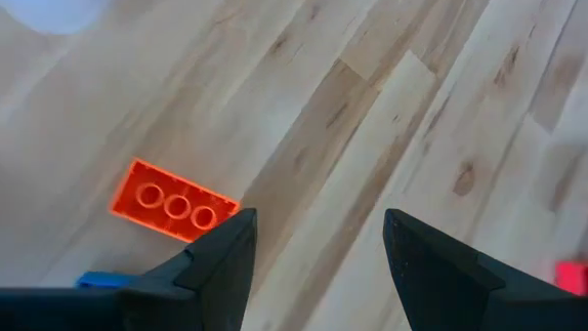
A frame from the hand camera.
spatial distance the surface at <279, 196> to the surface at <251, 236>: 14 centimeters
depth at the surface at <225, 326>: 7 centimeters
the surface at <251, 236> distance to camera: 9 centimeters
